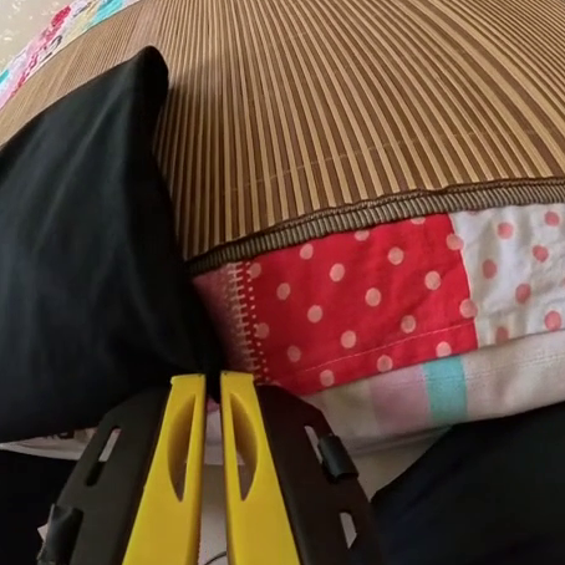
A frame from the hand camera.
Find the depth of the spot at column 472, row 233. I need it in centimeters. Number only.
=> 18.3
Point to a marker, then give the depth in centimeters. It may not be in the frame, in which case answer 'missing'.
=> missing
